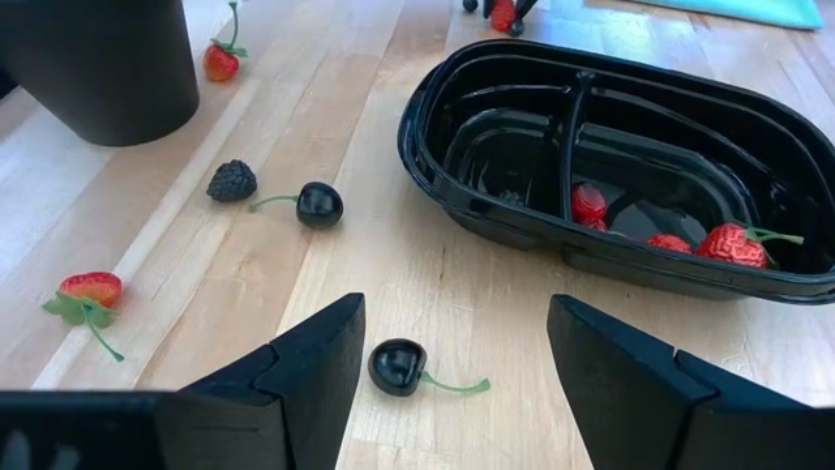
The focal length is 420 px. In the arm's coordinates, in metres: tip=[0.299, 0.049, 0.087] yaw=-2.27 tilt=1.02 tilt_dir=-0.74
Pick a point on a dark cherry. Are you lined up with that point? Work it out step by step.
Dark cherry: pixel (398, 366)
Going straight down, the gripper lands at: (431, 419)
Gap right in the picture ≈ -0.015 m
Gap up in the picture ≈ 0.016 m
Picture right, in the arm's axes = (cos(yaw), sin(yaw)) = (cos(-2.27), sin(-2.27)) = (-0.644, -0.765)
Picture up, in the arm's axes = (-sin(yaw), cos(yaw)) = (0.765, -0.644)
Move = gap right × picture right + gap up × picture up = -0.015 × (-0.644, -0.765) + 0.016 × (0.765, -0.644) = (0.022, 0.001) m
Target = tip + move = (0.299, 0.049) + (0.022, 0.001) = (0.321, 0.050) m
Distance to move = √(0.022² + 0.001²) = 0.022 m
Lined up (within 0.02 m)? 0.022 ≥ 0.02, so no
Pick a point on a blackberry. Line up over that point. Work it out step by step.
Blackberry: pixel (231, 180)
Going straight down, the gripper lands at: (431, 419)
Gap right in the picture ≈ -0.113 m
Gap up in the picture ≈ 0.120 m
Picture right, in the arm's axes = (cos(yaw), sin(yaw)) = (cos(-2.27), sin(-2.27)) = (-0.644, -0.765)
Picture up, in the arm's axes = (-sin(yaw), cos(yaw)) = (0.765, -0.644)
Move = gap right × picture right + gap up × picture up = -0.113 × (-0.644, -0.765) + 0.120 × (0.765, -0.644) = (0.165, 0.009) m
Target = tip + move = (0.299, 0.049) + (0.165, 0.009) = (0.464, 0.058) m
Distance to move = √(0.165² + 0.009²) = 0.165 m
Already lined up (within 0.02 m)? 0.165 ≥ 0.02, so no
